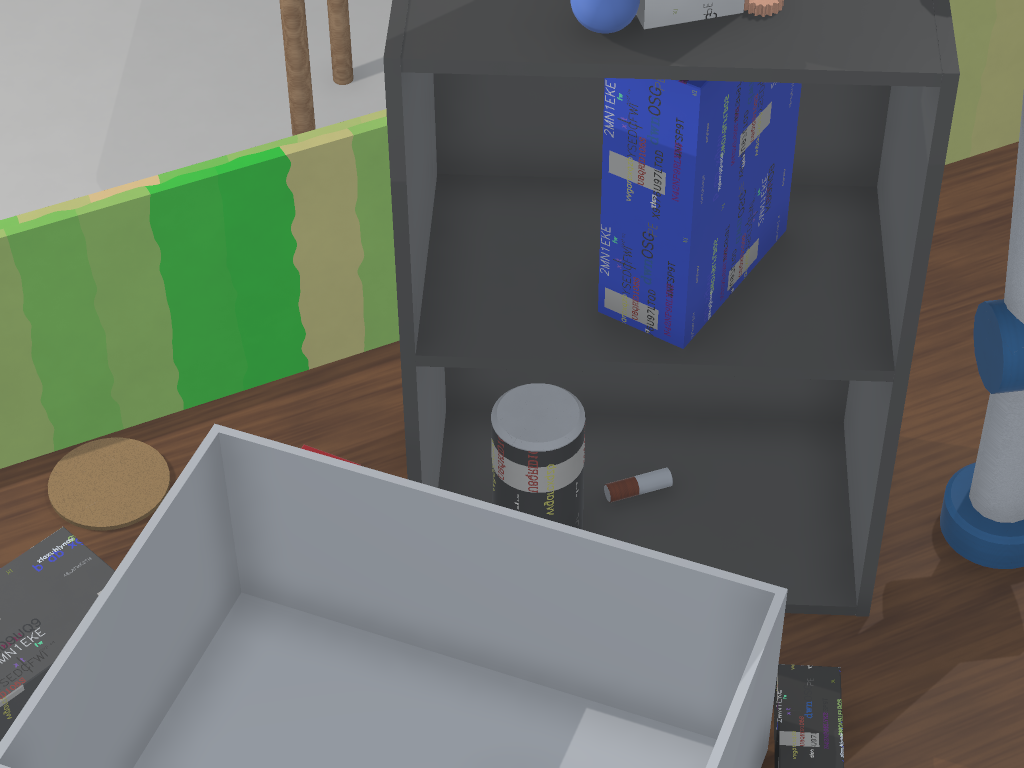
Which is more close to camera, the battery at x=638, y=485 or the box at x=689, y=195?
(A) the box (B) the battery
(A) the box
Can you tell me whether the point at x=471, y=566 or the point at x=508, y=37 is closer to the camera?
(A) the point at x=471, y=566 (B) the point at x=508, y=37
(B) the point at x=508, y=37
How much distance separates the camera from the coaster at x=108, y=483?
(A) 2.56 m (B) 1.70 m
(B) 1.70 m
